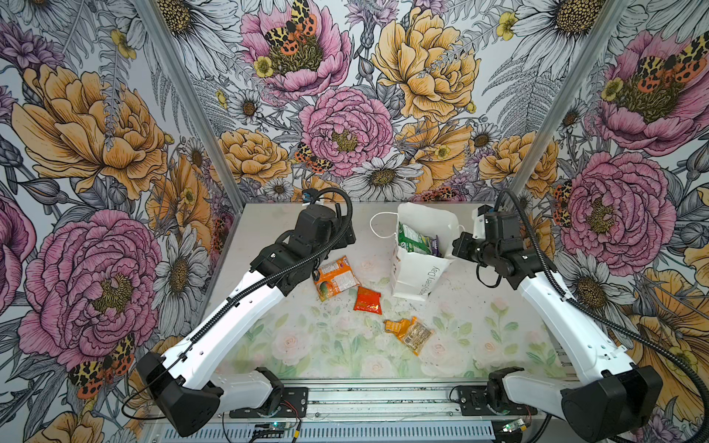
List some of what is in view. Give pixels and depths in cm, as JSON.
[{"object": "small red snack packet", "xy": [366, 300], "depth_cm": 92.3}, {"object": "small clear cracker packet", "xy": [417, 335], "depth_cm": 85.7}, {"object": "purple Fox's berries candy bag", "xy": [436, 252], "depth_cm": 91.5}, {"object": "aluminium frame rail", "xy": [331, 399], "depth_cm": 76.9}, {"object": "white slotted cable duct", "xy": [479, 430], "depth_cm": 72.2}]
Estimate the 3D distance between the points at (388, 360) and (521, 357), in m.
0.401
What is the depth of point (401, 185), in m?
1.201
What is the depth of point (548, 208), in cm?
101.8
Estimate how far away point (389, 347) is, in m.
0.851
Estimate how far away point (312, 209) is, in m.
0.516
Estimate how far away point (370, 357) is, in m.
0.831
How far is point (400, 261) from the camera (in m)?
0.798
